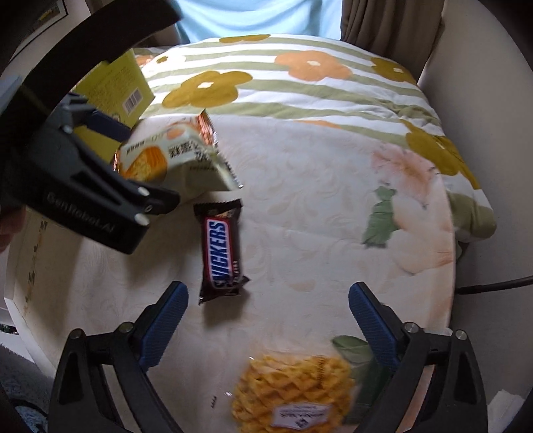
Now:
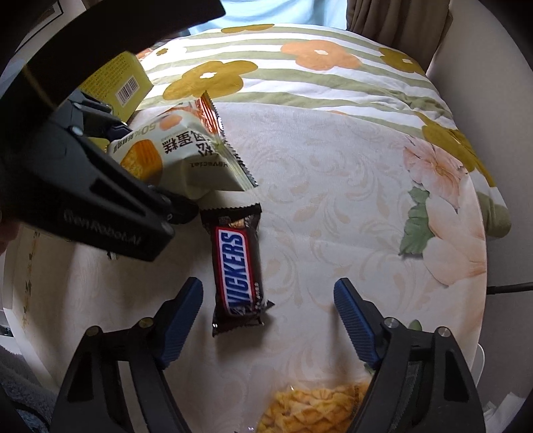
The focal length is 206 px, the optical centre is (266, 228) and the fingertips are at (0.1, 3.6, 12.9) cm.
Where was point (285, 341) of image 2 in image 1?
[259, 314]
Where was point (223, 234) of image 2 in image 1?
[211, 223]
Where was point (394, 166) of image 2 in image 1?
[362, 168]
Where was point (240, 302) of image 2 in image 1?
[222, 276]
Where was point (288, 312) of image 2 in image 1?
[262, 288]
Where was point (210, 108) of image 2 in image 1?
[208, 123]
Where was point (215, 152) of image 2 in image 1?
[209, 159]
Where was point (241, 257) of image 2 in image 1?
[224, 240]
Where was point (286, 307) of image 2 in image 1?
[261, 284]
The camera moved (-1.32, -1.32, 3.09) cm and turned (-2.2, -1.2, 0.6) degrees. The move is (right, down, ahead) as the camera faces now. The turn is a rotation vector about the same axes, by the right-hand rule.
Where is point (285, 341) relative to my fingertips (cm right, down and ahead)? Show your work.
Match in image 1: (259, 314)
Lens distortion: too large to triangulate
Depth by eye: about 11.5 cm
Right of the camera: about 1.2 cm
Down from the camera: about 7.2 cm
Offset = (right, down, depth) - fingertips = (1.2, 7.2, 11.5) - (0.1, 3.6, 12.9) = (1.1, 3.6, -1.4) cm
Between the fingers? no
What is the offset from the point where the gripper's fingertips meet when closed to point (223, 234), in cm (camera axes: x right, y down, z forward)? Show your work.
Match in image 1: (211, 223)
Lens distortion: small
With the camera's turn undone = (211, 223) rotated by (2.2, 1.2, -0.6) degrees = (215, 216)
Shift in y = 216 - 234 = -18 px
Pixels from centre = 216 - 228 = -12 px
Depth = (focal length * move down - pixels from centre * move ahead) / shift = (206 * (-1.32) - (-12) * 3.09) / (-18) = (-271.92 - (-37.08)) / (-18) = -234.84 / (-18) = 13.0 cm
Right of the camera = (x - centre x) * depth / focal length = (223 - 266) * 13.0 / 206 = -2.7 cm
Down from the camera = (y - centre y) * depth / focal length = (234 - 228) * 13.0 / 206 = 0.4 cm
Offset = (right, down, depth) - fingertips = (-2.7, 0.4, 13.0) - (0.1, 3.6, 12.9) = (-2.8, -3.2, 0.1) cm
Between the fingers? no
